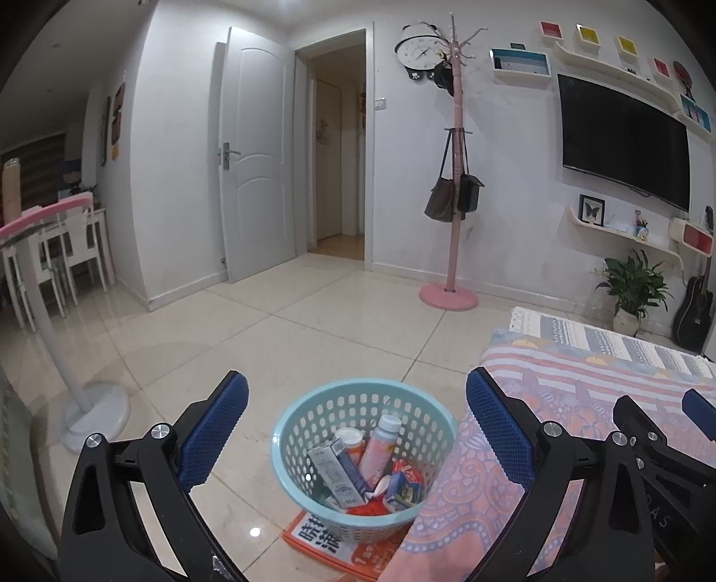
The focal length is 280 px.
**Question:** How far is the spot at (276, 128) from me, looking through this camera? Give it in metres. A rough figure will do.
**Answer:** Approximately 1.91m.

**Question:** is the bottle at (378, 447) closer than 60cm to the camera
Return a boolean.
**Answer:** True

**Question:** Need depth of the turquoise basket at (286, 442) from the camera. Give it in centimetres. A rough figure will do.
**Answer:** Approximately 36cm.

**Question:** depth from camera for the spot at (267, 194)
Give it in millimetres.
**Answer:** Approximately 2026mm.

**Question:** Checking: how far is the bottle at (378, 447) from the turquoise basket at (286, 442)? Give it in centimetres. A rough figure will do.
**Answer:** Approximately 17cm.

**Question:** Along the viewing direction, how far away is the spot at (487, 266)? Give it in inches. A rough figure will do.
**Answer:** Approximately 67in.

